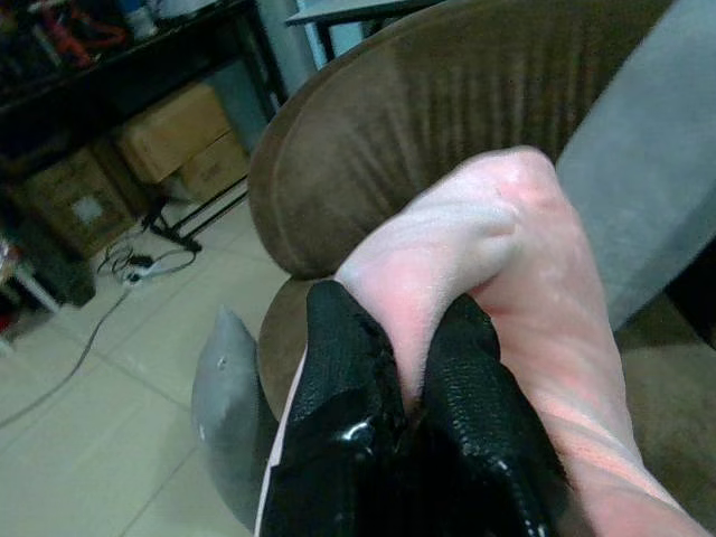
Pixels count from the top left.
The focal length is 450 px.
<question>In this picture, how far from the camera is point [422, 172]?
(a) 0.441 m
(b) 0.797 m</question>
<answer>b</answer>
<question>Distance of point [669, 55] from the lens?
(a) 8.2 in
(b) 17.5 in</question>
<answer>b</answer>
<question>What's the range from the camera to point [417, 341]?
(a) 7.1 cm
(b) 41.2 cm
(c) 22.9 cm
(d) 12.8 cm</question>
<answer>a</answer>
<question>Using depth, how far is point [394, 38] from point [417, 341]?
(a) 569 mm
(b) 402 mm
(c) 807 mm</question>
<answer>c</answer>
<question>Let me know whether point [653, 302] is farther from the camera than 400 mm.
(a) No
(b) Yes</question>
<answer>b</answer>
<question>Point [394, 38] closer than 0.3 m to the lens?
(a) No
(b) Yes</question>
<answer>a</answer>
